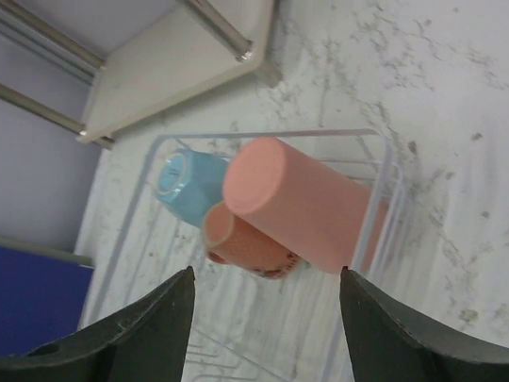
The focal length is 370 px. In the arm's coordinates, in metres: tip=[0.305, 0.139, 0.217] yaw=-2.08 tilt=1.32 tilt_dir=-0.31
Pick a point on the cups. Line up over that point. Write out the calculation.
Cups: at (302, 207)
Going straight down, the gripper lands at: (423, 327)
Offset right in the picture ≈ -0.035 m
Offset up in the picture ≈ 0.072 m
Picture right, in the arm's axes = (cos(yaw), sin(yaw)) = (cos(-2.08), sin(-2.08)) = (-0.487, -0.873)
Picture up, in the arm's axes = (-sin(yaw), cos(yaw)) = (0.873, -0.487)
Move = offset right * picture right + offset up * picture up = -0.035 * (-0.487, -0.873) + 0.072 * (0.873, -0.487) = (0.080, -0.005) m
Goal = tip + move = (0.305, 0.139) + (0.080, -0.005) = (0.385, 0.134) m
Distance to move = sqrt(0.080^2 + (-0.005)^2) = 0.080 m
Already lined up (within 0.02 m)? 0.080 >= 0.02, so no
